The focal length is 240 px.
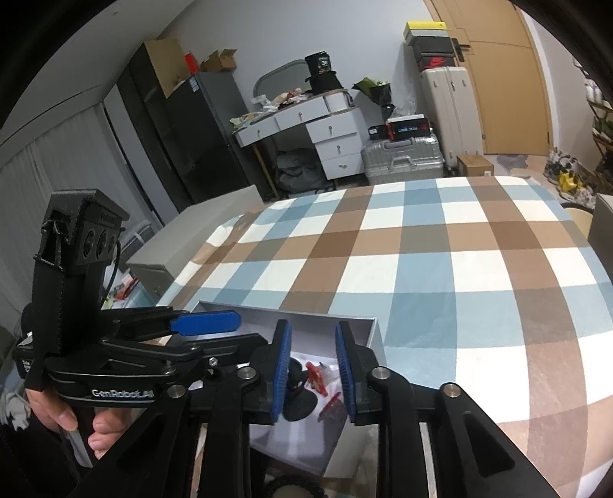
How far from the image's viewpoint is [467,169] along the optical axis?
0.994m

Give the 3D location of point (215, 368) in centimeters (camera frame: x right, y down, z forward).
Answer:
(-5.6, 5.9, 11.9)

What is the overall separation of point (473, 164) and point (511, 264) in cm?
117.0

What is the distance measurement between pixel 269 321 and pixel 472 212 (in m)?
0.307

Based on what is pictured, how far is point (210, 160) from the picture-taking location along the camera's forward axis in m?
1.870

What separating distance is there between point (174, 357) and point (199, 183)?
248.4cm

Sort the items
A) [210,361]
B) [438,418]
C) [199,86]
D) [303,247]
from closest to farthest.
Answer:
[438,418] < [210,361] < [303,247] < [199,86]

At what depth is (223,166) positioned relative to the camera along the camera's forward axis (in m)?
1.871

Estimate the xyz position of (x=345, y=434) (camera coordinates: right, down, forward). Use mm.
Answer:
(16, 83, 94)

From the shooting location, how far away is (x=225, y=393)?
0.065 metres

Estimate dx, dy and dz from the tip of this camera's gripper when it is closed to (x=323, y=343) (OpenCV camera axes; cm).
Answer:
(0.7, 2.3, 4.8)

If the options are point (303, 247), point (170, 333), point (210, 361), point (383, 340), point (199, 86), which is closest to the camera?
point (210, 361)

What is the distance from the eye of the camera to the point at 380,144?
118.2 cm

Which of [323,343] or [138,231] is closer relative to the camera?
[323,343]

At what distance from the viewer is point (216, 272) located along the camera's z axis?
1.324 ft

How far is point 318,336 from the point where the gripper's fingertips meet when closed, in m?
0.048

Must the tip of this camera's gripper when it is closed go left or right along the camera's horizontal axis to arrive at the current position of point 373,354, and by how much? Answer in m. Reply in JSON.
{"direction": "right", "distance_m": 0.024}

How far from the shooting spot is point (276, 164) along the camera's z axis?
1.917 m

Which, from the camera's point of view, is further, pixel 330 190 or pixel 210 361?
pixel 330 190

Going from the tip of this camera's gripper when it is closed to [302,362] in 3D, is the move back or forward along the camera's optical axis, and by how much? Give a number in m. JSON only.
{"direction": "forward", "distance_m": 0.071}

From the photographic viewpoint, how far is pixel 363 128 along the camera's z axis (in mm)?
1471

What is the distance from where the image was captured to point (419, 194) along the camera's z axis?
0.368 m

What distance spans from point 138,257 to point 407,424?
2.637ft

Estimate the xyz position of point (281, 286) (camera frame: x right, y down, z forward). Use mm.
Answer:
(-41, 26, 303)

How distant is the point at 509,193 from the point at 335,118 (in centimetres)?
139.0

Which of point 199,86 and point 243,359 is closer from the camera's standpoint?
point 243,359

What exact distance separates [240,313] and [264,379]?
13.1 centimetres
